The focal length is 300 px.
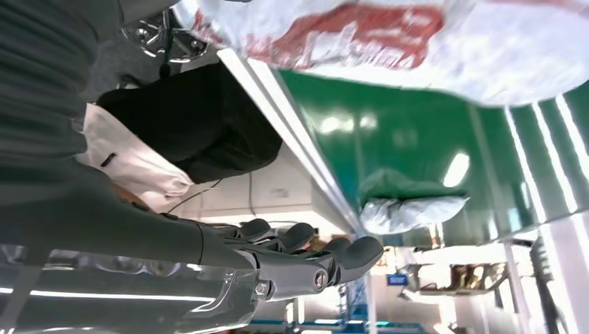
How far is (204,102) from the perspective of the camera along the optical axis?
91.8 centimetres

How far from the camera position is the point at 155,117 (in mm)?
931

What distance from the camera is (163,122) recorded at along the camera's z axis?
0.930 meters

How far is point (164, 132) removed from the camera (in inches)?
36.73
